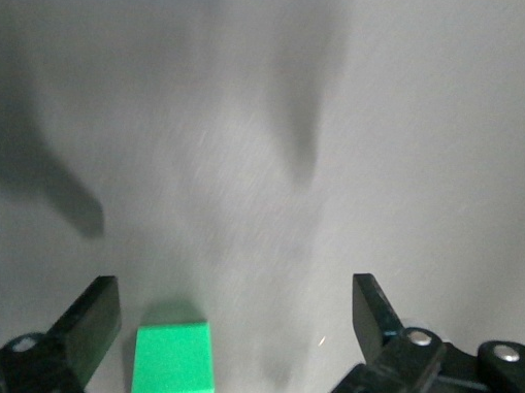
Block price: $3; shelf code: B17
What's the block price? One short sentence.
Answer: The block price is $3.
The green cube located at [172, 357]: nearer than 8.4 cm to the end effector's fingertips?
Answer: Yes.
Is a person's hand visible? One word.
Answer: No
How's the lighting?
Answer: Dim, with soft shadows
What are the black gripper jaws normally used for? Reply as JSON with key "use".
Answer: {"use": "gripping and holding objects"}
